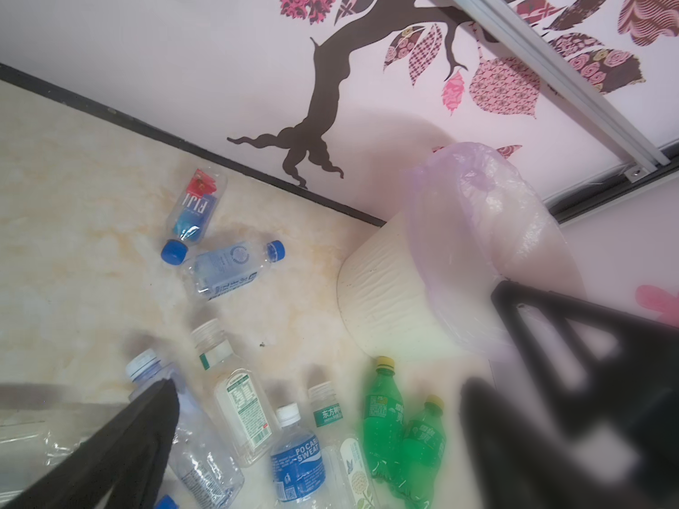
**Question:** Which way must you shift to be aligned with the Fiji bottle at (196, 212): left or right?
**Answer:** left

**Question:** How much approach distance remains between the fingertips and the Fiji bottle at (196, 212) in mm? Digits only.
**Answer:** 349

